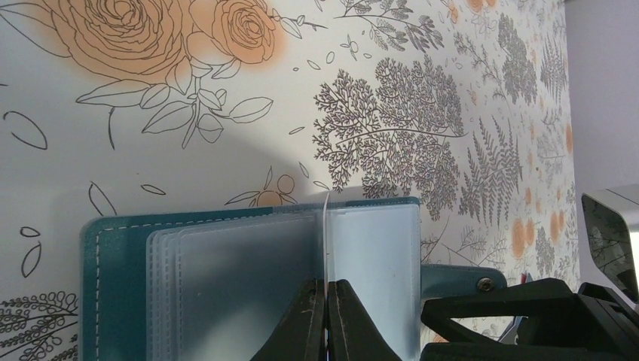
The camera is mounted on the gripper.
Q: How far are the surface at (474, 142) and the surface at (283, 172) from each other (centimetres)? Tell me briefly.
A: Somewhere around 19.2 cm.
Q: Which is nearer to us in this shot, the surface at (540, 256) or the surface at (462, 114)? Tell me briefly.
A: The surface at (462, 114) is the nearer one.
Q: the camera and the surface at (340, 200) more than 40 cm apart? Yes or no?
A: no
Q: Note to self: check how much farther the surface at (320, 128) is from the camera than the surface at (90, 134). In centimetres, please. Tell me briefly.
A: The gap is 5.9 cm.
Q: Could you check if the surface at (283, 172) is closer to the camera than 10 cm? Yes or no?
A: no
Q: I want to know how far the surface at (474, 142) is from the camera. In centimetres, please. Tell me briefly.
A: Maybe 26.2 cm.
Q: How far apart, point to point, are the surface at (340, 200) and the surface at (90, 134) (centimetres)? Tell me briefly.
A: Straight line: 10.0 cm.
